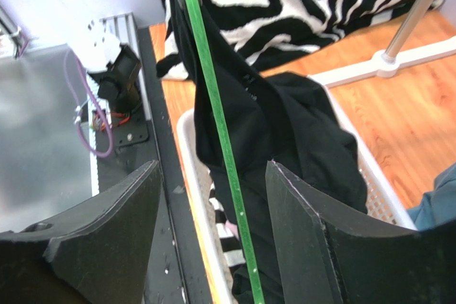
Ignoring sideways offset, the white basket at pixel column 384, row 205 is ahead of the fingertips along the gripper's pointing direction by 11 cm.
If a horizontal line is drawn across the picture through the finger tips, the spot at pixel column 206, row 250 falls below it.
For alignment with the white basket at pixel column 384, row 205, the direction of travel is right.
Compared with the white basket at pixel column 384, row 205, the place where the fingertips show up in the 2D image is higher.
